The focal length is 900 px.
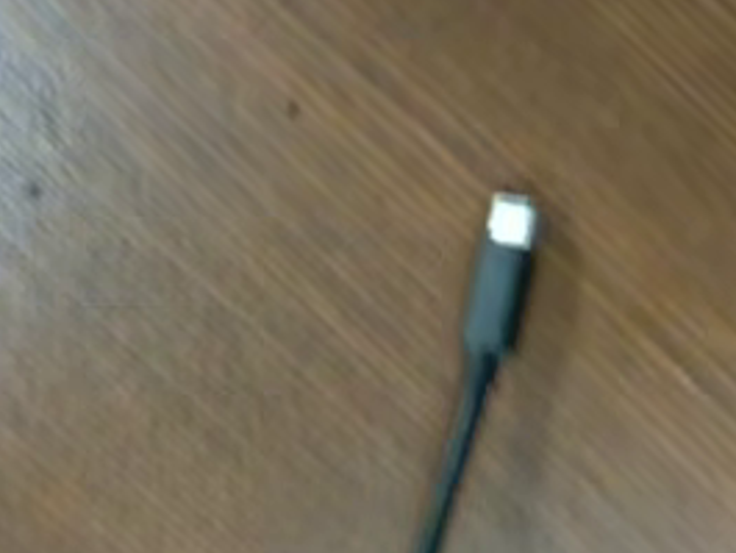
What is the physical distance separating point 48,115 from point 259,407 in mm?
66

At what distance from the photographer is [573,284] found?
0.501 feet

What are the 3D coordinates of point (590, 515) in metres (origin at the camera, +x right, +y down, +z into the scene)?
(0.040, 0.043, 0.157)

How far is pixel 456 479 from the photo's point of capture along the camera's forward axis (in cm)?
16.1

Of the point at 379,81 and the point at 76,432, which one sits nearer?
the point at 379,81

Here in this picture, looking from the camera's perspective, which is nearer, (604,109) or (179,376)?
(604,109)

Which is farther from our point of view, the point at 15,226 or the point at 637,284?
the point at 15,226

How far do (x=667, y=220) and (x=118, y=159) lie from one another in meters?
0.098

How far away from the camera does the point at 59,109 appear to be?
0.564 ft

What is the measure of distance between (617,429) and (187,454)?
8.1cm

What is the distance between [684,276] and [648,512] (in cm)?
4.2

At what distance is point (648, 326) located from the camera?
0.150 meters

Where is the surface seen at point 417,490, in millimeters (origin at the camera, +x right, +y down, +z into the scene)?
(9, 40, 164)

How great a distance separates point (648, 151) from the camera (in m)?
0.147

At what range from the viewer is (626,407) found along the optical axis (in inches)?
6.02

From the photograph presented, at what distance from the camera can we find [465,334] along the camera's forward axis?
0.494ft

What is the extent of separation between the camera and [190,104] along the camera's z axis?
16.6 cm

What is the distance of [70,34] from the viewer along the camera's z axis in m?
0.170

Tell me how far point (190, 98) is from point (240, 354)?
0.153ft

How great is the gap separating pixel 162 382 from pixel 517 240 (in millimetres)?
73

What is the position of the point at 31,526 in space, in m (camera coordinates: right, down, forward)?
(-0.068, 0.051, 0.185)
